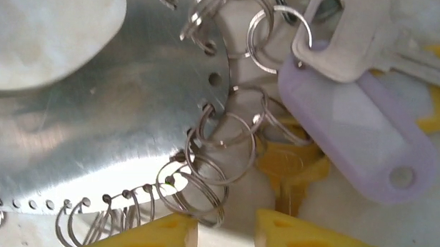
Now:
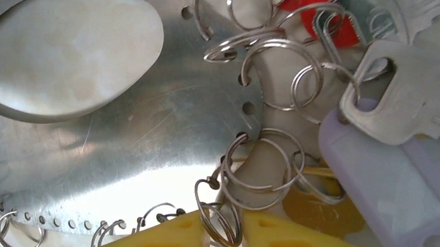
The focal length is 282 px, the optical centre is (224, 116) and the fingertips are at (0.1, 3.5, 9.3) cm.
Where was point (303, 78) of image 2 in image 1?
[257, 25]
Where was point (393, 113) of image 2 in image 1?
[345, 51]
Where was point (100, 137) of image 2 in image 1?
[60, 110]
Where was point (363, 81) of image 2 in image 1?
[313, 22]
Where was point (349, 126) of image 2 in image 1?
[305, 70]
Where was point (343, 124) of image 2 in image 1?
[299, 69]
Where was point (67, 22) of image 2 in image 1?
out of view
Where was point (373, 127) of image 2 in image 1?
[327, 67]
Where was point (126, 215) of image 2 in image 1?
[91, 192]
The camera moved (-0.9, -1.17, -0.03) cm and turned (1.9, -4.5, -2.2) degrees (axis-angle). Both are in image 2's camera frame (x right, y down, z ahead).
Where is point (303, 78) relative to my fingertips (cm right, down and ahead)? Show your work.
In image 1: (257, 25)
Lens distortion: small
With the camera's turn undone = (257, 25) rotated by (-1.9, 4.5, 2.2) degrees = (283, 36)
Shift in y = 36 - 78 = -42 px
Pixels from centre = 36 - 116 = -80 px
Depth = (focal length · move down - pixels from centre · move ahead) / shift = (282 · (-1.17) - (-80) · (-0.03)) / (-42) = (-329.94 - 2.4) / (-42) = -332.34 / (-42) = 7.9 cm
Right of the camera = (x - centre x) · depth / focal length = (303 - 224) · 7.9 / 282 = 2.2 cm
Down from the camera = (y - centre y) · depth / focal length = (78 - 116) · 7.9 / 282 = -1.1 cm
From the fingertips = (right, down, depth) - fingertips = (2.2, -1.1, 7.9) - (0.1, 3.5, 9.3) = (2.1, -4.6, -1.4) cm
Between the fingers? no
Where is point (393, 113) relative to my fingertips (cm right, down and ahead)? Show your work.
In image 1: (345, 51)
Lens distortion: small
With the camera's turn undone = (345, 51) rotated by (-1.9, 4.5, 2.2) degrees = (374, 64)
Shift in y = 64 - 113 = -49 px
Pixels from centre = 64 - 116 = -52 px
Depth = (focal length · move down - pixels from centre · move ahead) / shift = (282 · (-1.17) - (-52) · (-0.03)) / (-49) = (-329.94 - 1.56) / (-49) = -331.5 / (-49) = 6.8 cm
Right of the camera = (x - centre x) · depth / focal length = (393 - 224) · 6.8 / 282 = 4.1 cm
Down from the camera = (y - centre y) · depth / focal length = (113 - 116) · 6.8 / 282 = -0.1 cm
From the fingertips = (right, down, depth) - fingertips = (4.1, -0.1, 6.8) - (0.1, 3.5, 9.3) = (4.0, -3.6, -2.5) cm
Between the fingers? no
